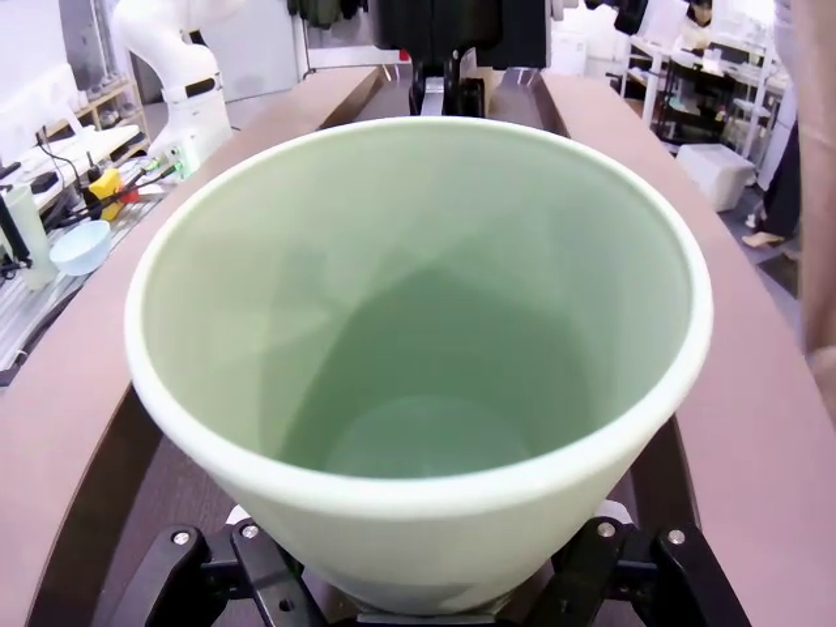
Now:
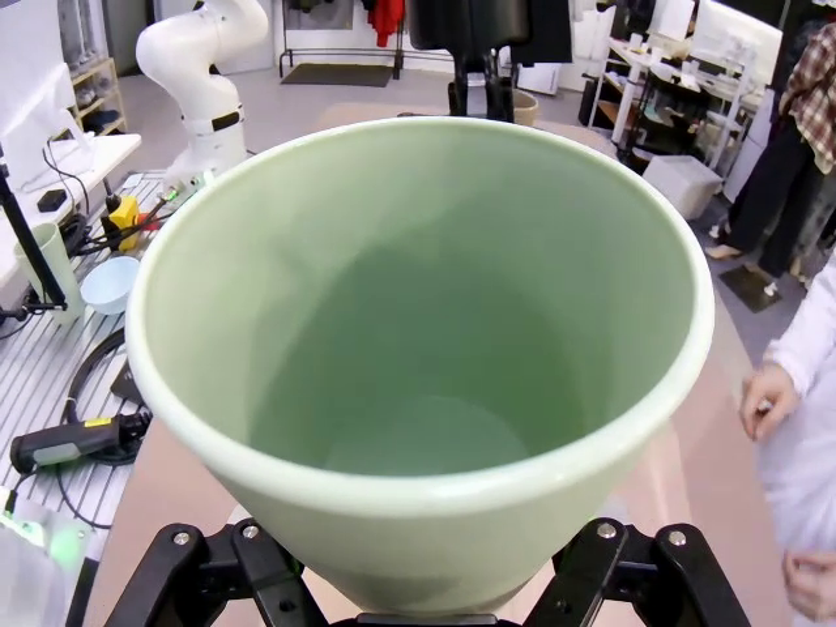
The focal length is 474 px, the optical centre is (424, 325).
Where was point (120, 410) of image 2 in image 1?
hidden
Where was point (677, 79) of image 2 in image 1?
[699, 65]
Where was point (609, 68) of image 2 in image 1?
[632, 64]
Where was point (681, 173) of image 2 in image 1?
[712, 161]
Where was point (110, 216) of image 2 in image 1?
[90, 186]
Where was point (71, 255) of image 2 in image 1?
[48, 226]
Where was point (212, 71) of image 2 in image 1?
[193, 40]
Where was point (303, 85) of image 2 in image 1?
hidden
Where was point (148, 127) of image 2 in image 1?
hidden
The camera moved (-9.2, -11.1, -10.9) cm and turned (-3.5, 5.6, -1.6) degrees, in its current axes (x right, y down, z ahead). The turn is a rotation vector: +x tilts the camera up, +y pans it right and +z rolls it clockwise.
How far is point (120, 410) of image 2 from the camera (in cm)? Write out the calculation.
Same point in image 1: hidden, so can't triangulate
Estimated depth ≈ 54.4 cm
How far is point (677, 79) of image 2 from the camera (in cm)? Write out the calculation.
Same point in image 1: (699, 65)
Lens distortion: too large to triangulate
Estimated depth ≈ 225.7 cm
